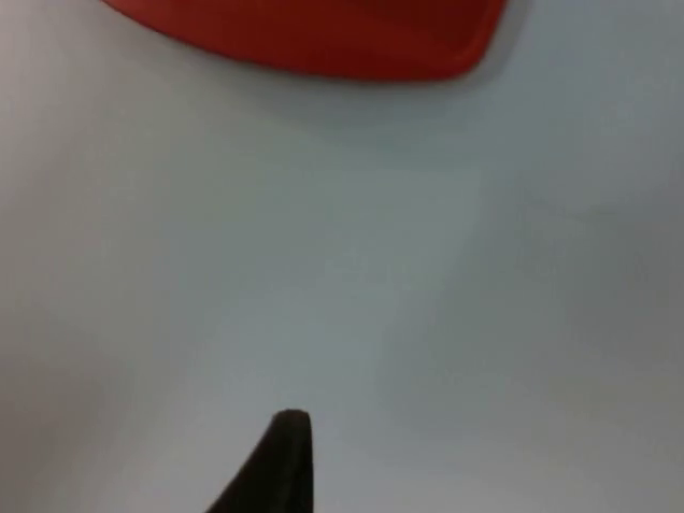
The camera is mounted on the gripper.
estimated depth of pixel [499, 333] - 0.308 meters
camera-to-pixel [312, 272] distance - 0.336 meters
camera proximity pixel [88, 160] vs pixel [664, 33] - Pixel [664, 33]
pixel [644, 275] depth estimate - 0.301 meters
